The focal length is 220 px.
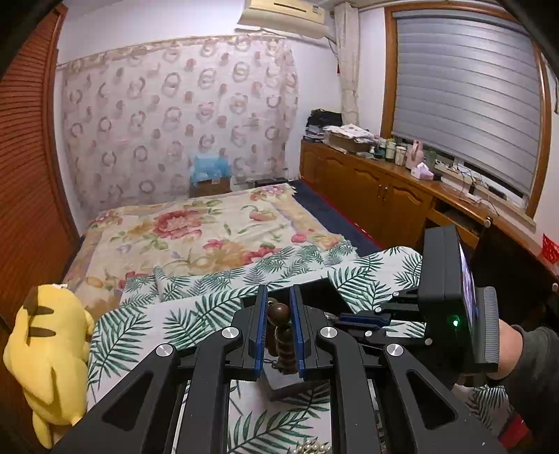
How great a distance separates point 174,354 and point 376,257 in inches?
17.14

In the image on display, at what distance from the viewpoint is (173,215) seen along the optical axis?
3.607ft

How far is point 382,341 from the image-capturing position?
0.167 meters

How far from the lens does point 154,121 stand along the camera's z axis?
142.2cm

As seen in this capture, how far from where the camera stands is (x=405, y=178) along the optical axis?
1.213 metres

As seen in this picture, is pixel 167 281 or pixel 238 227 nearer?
pixel 167 281

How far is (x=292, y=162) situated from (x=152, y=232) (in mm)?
1705

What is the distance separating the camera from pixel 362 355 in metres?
0.068

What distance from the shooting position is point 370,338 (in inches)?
6.99

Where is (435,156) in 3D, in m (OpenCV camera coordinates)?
(1.191, -0.615, 1.230)

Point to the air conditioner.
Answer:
(286, 13)

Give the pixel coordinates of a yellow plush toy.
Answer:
[48, 352]

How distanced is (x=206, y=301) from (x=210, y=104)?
1.884m

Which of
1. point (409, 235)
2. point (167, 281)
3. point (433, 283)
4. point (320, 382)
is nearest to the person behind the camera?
point (433, 283)

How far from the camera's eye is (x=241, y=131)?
1.846 metres

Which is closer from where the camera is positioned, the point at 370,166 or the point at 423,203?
the point at 423,203

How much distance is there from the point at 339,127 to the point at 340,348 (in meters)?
1.993

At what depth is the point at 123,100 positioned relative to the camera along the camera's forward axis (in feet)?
3.851

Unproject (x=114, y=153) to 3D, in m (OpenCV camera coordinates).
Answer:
(-1.451, -0.740, 1.371)
